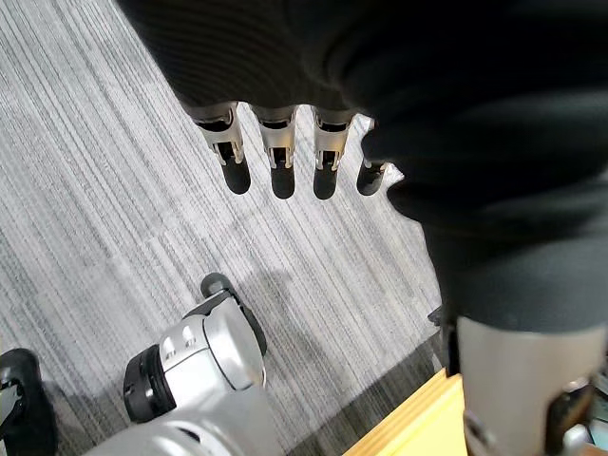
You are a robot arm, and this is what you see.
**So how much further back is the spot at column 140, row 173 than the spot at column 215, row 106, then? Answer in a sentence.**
Along the viewing axis, the spot at column 140, row 173 lies beyond the spot at column 215, row 106 by 45.1 cm.

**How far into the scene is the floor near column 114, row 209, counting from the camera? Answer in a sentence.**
The distance from the camera to the floor near column 114, row 209 is 53.3 cm.

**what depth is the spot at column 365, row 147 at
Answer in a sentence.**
Measured from the camera, the spot at column 365, row 147 is 6.6 cm away.

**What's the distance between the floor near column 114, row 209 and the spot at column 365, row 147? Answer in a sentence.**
distance from the floor near column 114, row 209 to the spot at column 365, row 147 is roughly 60.1 cm

